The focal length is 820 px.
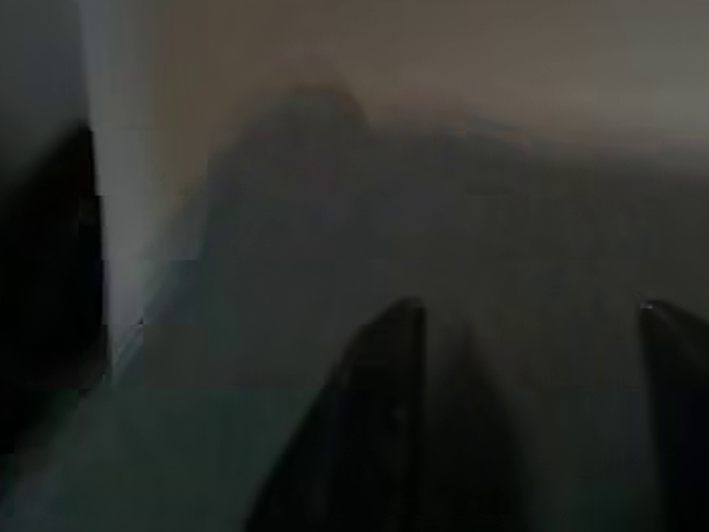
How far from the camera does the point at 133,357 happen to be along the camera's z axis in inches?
5.02

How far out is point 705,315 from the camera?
119mm

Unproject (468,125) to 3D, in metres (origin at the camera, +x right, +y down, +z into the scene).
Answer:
(0.021, -0.025, 0.145)

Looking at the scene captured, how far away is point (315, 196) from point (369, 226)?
0.48 inches

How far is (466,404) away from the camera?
4.39 inches

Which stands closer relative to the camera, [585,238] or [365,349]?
[365,349]

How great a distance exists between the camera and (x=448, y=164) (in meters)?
0.14

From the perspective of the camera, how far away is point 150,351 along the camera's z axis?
0.418 feet

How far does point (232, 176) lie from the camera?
0.512 feet

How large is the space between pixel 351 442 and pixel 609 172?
7.9cm

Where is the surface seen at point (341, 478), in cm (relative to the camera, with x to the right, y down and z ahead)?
(-0.1, 1.9, 7.7)

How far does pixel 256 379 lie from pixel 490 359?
3.3 cm

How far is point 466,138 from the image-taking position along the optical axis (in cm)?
14.4

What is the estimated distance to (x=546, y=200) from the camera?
13.4cm

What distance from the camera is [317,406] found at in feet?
0.29

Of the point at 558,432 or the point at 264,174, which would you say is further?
the point at 264,174

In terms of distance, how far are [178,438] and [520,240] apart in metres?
0.06

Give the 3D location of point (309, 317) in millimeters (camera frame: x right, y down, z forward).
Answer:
(-6, 7, 124)
